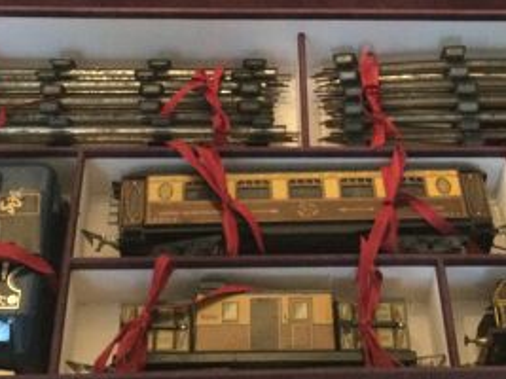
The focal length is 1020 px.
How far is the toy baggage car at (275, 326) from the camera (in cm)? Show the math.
Edges: (61, 321), (443, 316)
True size ≈ 25.3 cm
Size in pixels = sqrt((443 - 61)^2 + (321 - 316)^2) = 382 px
Distance from the camera = focal length * true size / size in pixels = 1020 * 25.3 / 382 = 67.6 cm
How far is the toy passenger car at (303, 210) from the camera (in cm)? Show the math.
Edges: (116, 213), (490, 208)
True size ≈ 32.7 cm
Size in pixels = sqrt((490 - 116)^2 + (213 - 208)^2) = 374 px
Distance from the camera = focal length * true size / size in pixels = 1020 * 32.7 / 374 = 89.2 cm
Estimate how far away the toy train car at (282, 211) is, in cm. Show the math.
Edges: (116, 216), (491, 209)
True size ≈ 32.8 cm
Size in pixels = sqrt((491 - 116)^2 + (216 - 209)^2) = 375 px
Distance from the camera = focal length * true size / size in pixels = 1020 * 32.8 / 375 = 89.2 cm
